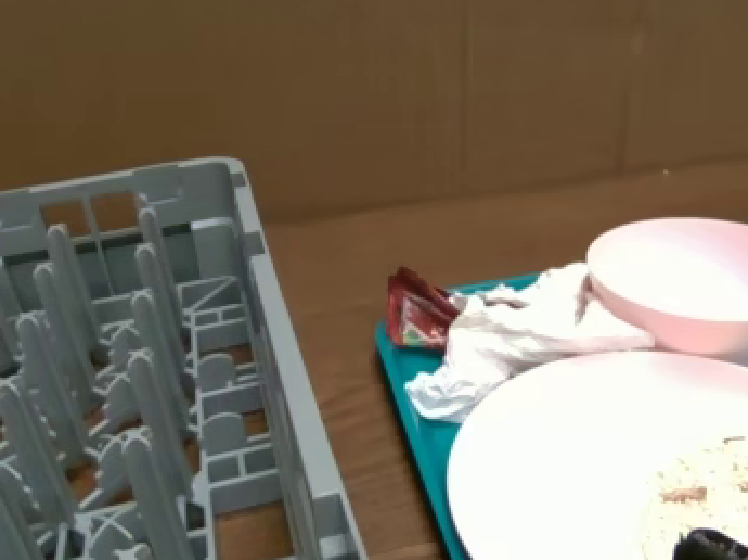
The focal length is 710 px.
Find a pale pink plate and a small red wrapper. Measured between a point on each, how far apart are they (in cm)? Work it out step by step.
Pale pink plate: pixel (586, 424), depth ≈ 33.8 cm
Small red wrapper: pixel (423, 313), depth ≈ 40.8 cm
Gap in the image plane ≈ 8.7 cm
Depth gap = 40.8 - 33.8 = 7.0 cm
Distance = sqrt(gap in the image plane^2 + depth gap^2) = sqrt(8.7^2 + 7.0^2) = 11.2 cm
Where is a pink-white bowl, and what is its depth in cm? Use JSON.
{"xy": [707, 281], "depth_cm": 41.3}
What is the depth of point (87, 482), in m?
0.352
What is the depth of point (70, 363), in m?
0.396
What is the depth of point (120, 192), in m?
0.455
